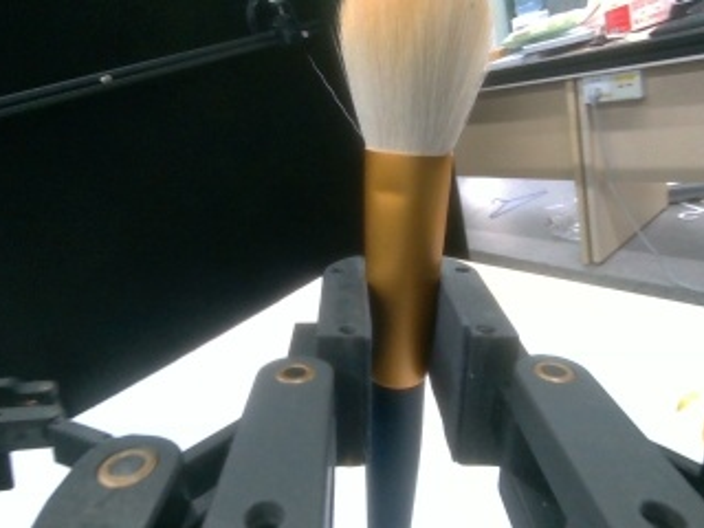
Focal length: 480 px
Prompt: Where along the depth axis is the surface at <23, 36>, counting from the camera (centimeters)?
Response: The depth is 101.6 cm.

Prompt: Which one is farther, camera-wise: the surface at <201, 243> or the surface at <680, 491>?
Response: The surface at <201, 243>, I'd say.

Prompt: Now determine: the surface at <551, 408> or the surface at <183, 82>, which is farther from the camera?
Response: The surface at <183, 82> is further.

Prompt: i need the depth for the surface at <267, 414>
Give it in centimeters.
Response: That's 6.2 cm.

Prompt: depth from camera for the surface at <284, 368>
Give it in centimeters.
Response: 7.1 cm or so.

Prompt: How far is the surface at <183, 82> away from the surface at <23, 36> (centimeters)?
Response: Around 34.1 cm.

